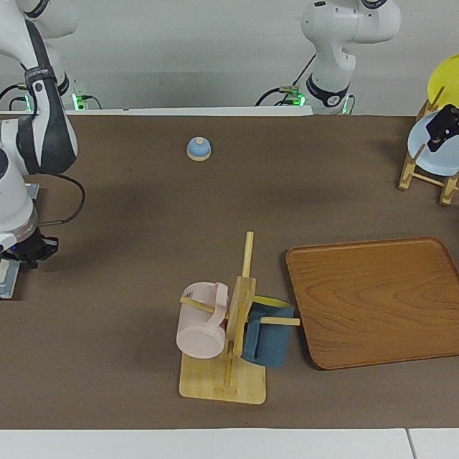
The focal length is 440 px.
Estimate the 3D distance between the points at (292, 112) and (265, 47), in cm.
66.8
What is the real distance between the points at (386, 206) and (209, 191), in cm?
43.4
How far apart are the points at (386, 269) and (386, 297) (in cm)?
6.9
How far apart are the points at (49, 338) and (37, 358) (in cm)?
4.1
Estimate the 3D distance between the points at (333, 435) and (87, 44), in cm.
157.2
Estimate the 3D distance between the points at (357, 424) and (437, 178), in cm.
64.6
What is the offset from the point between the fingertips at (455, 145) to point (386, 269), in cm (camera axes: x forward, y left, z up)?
19.0, 3.4, -24.8
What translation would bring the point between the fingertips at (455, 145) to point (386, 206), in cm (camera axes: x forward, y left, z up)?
29.4, -1.3, -11.1
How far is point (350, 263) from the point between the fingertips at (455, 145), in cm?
32.6
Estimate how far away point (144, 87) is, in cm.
195.1
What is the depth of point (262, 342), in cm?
67.5
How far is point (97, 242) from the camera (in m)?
1.002
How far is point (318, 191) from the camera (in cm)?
109.8
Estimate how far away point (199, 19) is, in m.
1.688
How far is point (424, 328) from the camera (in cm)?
89.7
